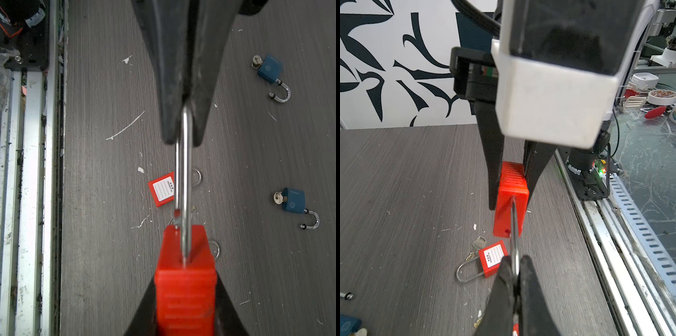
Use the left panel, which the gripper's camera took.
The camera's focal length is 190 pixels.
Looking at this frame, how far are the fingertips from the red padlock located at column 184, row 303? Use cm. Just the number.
3.3
